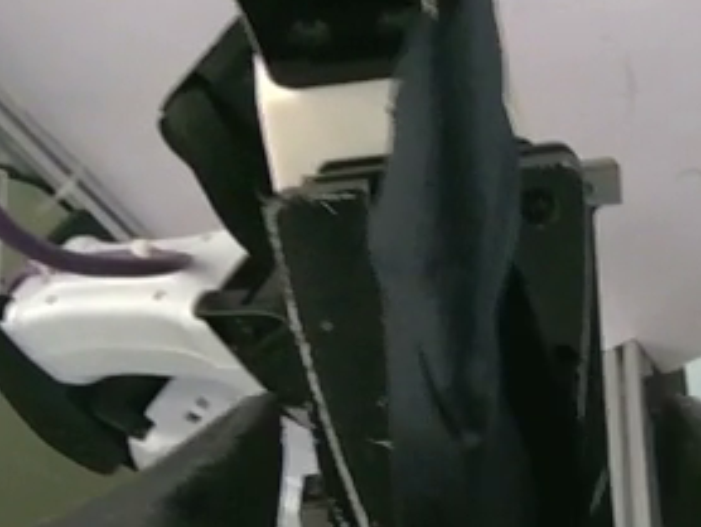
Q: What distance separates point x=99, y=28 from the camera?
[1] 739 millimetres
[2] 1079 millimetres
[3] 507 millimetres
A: [1]
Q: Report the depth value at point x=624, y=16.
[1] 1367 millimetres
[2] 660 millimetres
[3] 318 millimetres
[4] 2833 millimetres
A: [2]
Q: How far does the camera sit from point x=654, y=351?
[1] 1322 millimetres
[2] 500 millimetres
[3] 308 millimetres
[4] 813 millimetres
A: [4]
